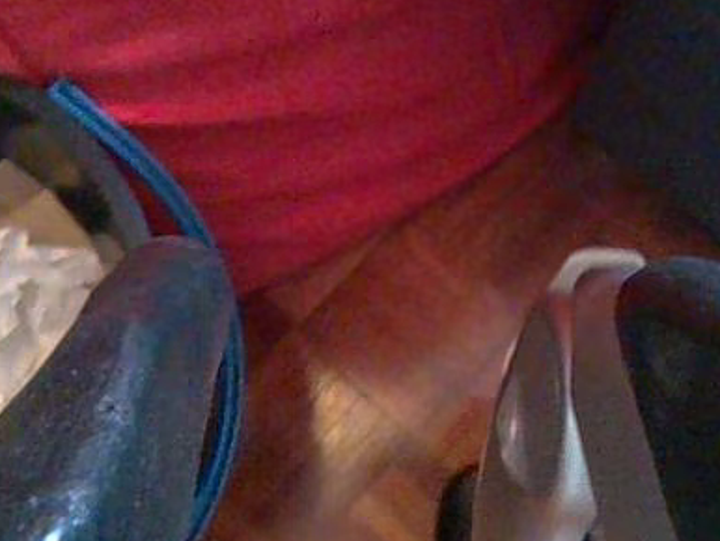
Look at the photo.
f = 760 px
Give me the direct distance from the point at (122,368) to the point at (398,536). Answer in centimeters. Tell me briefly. Measured point to point, the point at (122,368) and the point at (398,536) are 49.8 centimeters apart.
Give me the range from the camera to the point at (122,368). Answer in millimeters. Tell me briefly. From the viewpoint of this photo, the point at (122,368) is 67 millimeters away.
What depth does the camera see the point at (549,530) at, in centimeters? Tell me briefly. The camera sees the point at (549,530) at a depth of 25.9 centimeters.
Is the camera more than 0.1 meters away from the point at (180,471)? No.
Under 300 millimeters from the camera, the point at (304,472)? No.
